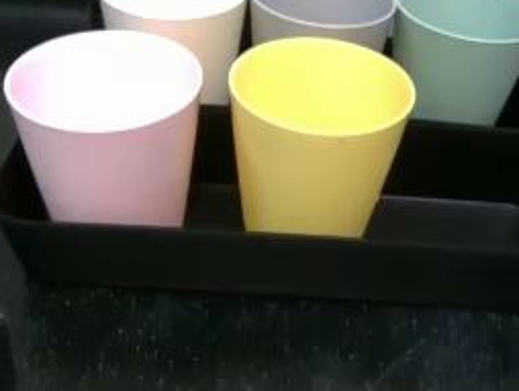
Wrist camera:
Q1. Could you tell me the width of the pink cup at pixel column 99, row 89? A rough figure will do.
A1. 7 centimetres

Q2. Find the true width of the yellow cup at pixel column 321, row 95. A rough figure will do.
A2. 6 centimetres

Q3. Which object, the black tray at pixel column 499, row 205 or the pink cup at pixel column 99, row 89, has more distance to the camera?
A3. the black tray

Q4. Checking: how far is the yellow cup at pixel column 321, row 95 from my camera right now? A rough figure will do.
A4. 31 centimetres

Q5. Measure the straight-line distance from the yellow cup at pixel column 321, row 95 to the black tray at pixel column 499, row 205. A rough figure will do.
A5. 12 centimetres

